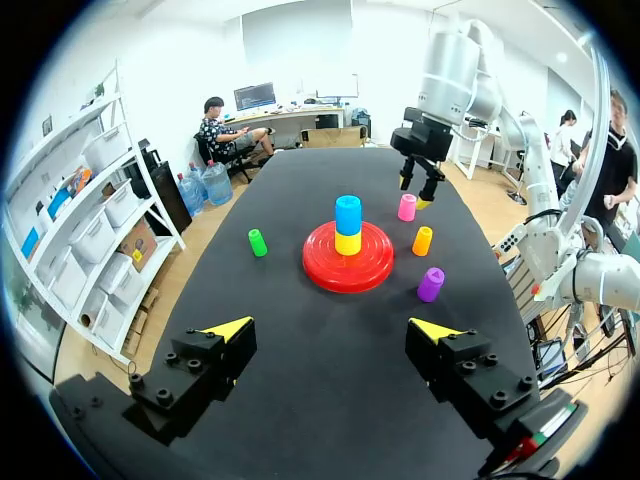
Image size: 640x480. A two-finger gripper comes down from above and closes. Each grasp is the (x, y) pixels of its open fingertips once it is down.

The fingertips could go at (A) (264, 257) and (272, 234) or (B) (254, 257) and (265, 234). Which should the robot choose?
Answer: B

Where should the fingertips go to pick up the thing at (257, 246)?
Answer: [[247, 249], [269, 241]]

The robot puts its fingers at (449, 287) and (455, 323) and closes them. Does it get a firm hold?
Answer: No

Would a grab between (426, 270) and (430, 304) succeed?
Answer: Yes

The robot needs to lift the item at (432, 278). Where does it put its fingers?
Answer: [[415, 279], [443, 294]]

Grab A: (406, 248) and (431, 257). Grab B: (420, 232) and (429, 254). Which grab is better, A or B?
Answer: B

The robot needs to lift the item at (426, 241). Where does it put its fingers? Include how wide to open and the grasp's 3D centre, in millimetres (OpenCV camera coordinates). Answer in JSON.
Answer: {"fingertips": [[410, 239], [434, 247]], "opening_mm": 51, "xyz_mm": [180, -2, 385]}

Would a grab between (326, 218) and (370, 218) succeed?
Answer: Yes

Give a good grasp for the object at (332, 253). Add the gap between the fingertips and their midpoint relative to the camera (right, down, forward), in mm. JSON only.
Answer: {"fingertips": [[330, 217], [367, 217]], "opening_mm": 60, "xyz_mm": [30, -44, 337]}

